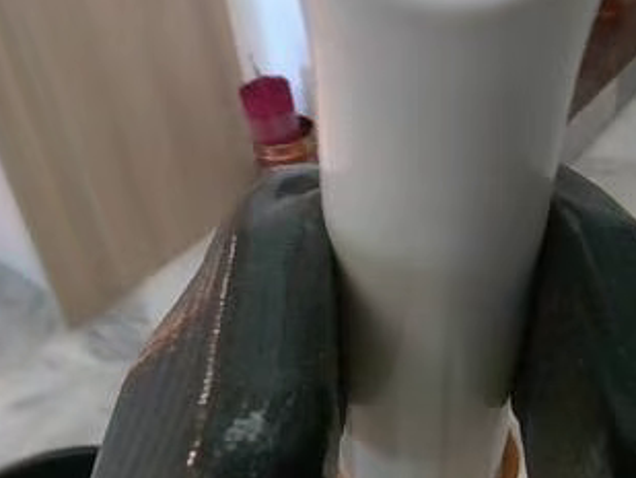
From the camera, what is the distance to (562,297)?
7.5cm

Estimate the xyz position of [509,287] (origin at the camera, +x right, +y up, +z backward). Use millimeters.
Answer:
(18, -4, -77)

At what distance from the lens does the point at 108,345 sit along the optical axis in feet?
4.086

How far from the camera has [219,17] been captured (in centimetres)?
128.2

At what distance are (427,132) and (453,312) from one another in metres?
0.020

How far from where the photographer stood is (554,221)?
0.079 metres

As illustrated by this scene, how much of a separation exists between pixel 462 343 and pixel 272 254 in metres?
0.021

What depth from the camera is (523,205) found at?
70 millimetres

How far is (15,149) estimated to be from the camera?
1.099 meters

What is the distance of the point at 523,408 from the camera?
0.286ft

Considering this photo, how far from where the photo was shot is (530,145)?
6.6 cm

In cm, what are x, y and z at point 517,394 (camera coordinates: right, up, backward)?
(2.1, -1.6, -9.0)

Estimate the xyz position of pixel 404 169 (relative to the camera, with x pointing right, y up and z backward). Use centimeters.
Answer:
(0.7, 0.6, -6.7)

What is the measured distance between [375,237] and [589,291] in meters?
0.018

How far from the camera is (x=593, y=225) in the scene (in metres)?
0.076

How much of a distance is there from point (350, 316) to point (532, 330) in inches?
0.72
